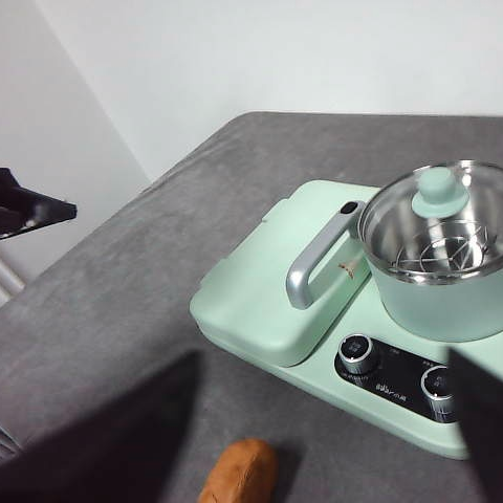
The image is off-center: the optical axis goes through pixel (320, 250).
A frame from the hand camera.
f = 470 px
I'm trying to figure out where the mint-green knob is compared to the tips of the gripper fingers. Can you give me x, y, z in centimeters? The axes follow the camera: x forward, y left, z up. 27.9, -10.2, 7.5
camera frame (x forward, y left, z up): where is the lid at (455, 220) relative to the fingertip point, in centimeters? 30.0, -11.9, 5.6
